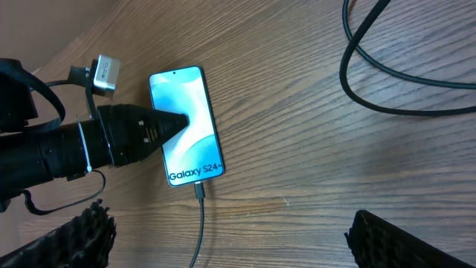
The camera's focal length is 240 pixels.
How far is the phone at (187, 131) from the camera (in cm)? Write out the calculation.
Physical size: about 16.1 cm
Opposite edges: (175, 69), (197, 181)
Size in the image = sqrt((197 - 175)^2 + (181 - 69)^2) = 114 px
Depth = focal length * physical size / size in the image = 240 * 16.1 / 114 = 33.9 cm
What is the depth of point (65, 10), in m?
0.453
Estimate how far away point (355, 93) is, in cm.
24.8
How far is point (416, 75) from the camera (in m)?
0.222
